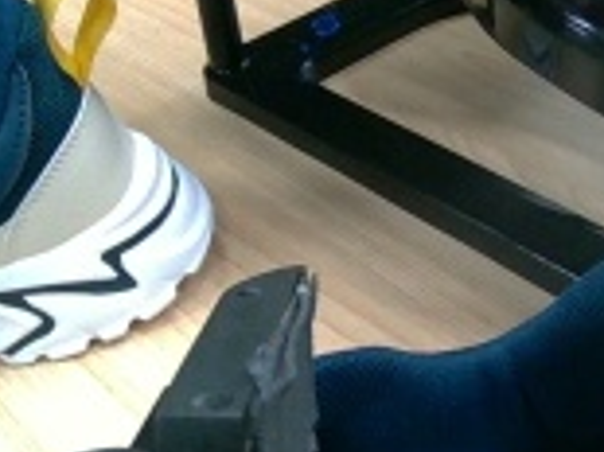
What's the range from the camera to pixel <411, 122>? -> 366 mm
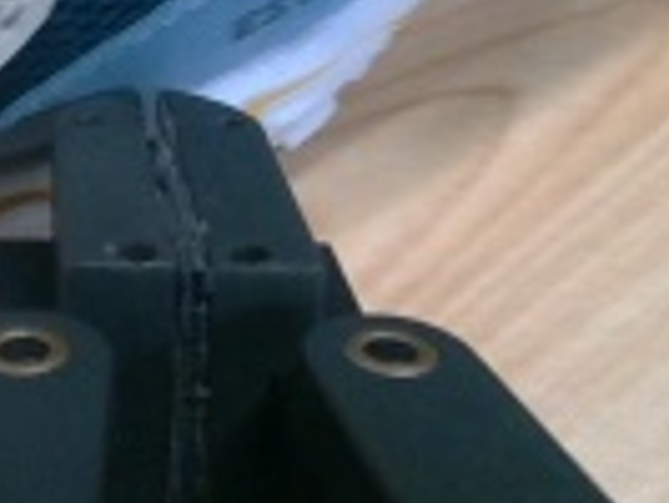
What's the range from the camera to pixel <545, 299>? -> 155 mm
